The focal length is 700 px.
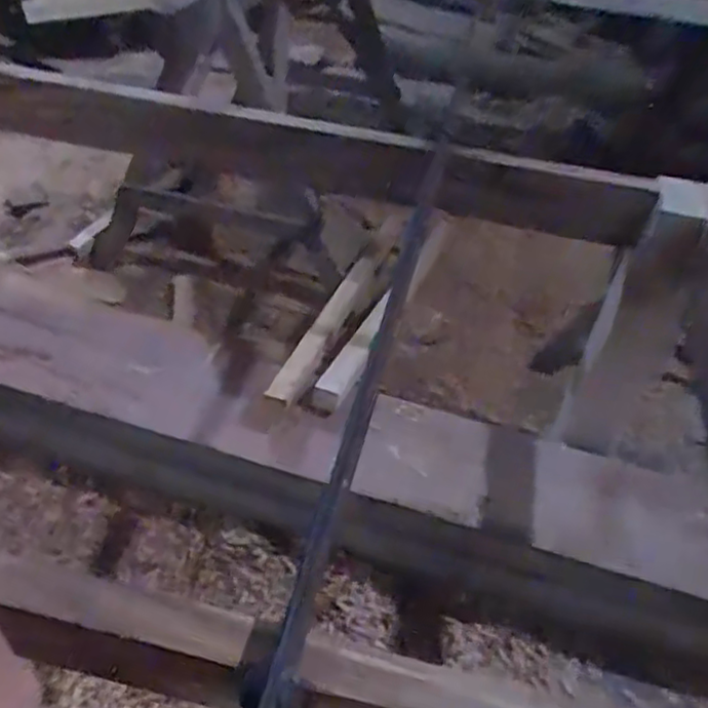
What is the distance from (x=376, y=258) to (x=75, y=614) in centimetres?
160.6

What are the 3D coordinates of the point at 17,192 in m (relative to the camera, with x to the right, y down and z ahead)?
(-1.060, -0.510, 2.194)

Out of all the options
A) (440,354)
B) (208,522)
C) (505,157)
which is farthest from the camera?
(440,354)

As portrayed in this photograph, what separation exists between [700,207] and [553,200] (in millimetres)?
248

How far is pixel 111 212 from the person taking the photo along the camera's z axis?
211.9 centimetres

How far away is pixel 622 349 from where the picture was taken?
1.43 m

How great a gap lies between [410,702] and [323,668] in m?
0.06

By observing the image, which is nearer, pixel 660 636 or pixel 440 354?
pixel 660 636

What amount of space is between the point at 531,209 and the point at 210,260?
107.7 cm

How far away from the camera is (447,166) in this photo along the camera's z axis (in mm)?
1081

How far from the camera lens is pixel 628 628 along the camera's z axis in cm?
122.2

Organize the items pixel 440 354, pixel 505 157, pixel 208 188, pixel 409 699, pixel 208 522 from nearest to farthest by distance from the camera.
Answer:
pixel 409 699 < pixel 505 157 < pixel 208 522 < pixel 208 188 < pixel 440 354

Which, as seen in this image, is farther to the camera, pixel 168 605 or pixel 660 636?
pixel 660 636

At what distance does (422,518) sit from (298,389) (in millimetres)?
314

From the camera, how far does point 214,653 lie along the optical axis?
480 millimetres

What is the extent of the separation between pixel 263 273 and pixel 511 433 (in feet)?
3.05

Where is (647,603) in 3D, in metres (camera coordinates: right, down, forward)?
(0.494, 0.420, 1.168)

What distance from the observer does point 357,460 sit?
120.7cm

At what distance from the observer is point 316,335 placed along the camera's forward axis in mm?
1379

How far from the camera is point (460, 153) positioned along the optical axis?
1133 mm

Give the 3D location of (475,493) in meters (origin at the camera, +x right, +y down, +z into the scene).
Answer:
(0.212, 0.242, 1.212)

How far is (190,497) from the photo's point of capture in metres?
1.35

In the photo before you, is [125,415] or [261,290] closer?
[125,415]
